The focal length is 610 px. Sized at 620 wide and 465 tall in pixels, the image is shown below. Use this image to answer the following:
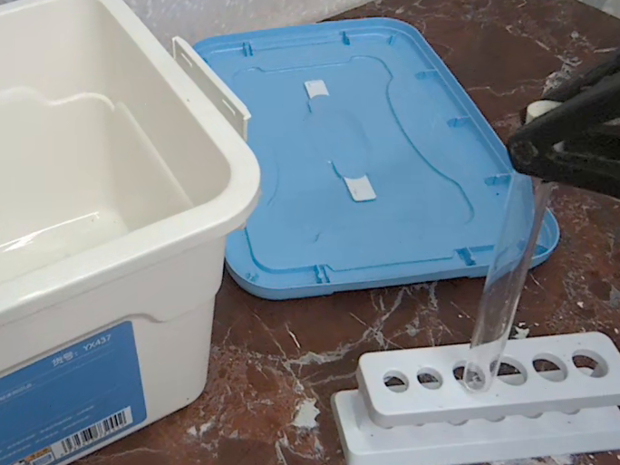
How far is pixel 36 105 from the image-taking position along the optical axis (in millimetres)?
399

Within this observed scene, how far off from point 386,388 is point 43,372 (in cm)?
18.6

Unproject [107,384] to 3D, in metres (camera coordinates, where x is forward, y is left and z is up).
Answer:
(0.303, 0.106, -0.074)

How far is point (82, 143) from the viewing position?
433mm

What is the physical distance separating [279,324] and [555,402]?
165 millimetres

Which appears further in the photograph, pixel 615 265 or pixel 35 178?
pixel 615 265

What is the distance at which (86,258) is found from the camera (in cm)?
22.8

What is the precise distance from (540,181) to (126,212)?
29.1 centimetres

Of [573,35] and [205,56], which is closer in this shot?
[205,56]

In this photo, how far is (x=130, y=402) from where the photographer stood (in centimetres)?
33.0

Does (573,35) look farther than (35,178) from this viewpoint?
Yes

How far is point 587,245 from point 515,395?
7.68 inches

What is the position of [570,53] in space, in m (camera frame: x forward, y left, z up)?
(0.700, -0.252, 0.172)

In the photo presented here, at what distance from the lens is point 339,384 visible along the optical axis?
1.338 ft

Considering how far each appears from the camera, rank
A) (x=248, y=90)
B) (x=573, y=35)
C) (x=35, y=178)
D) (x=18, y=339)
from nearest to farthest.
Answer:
(x=18, y=339), (x=35, y=178), (x=248, y=90), (x=573, y=35)

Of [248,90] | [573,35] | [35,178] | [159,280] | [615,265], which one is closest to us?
[159,280]

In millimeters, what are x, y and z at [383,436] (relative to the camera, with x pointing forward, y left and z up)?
(370, -36, -108)

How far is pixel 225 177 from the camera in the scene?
0.277 meters

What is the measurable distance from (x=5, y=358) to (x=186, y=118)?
0.457 feet

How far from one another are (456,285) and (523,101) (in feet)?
0.794

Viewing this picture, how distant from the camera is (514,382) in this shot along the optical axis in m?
0.371

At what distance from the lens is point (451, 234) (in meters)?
0.500

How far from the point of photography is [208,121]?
0.293 m
